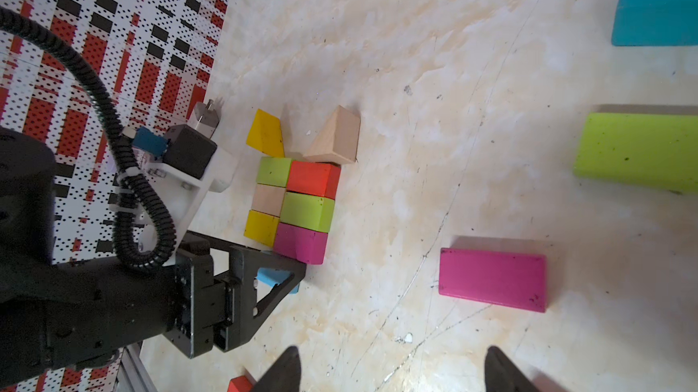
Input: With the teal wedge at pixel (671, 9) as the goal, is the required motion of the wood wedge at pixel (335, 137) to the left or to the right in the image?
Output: right
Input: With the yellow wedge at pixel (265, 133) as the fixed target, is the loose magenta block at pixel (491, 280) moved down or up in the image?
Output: up
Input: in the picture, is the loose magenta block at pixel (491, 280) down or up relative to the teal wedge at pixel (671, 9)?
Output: down
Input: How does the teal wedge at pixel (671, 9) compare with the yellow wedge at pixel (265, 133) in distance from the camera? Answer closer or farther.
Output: closer
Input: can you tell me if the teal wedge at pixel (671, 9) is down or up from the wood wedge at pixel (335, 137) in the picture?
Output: up
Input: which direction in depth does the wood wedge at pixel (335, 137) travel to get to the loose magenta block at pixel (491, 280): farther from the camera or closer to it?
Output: closer
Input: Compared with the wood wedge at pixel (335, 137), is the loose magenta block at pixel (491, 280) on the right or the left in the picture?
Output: right
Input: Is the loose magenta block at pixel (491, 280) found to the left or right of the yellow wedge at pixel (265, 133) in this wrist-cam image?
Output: right
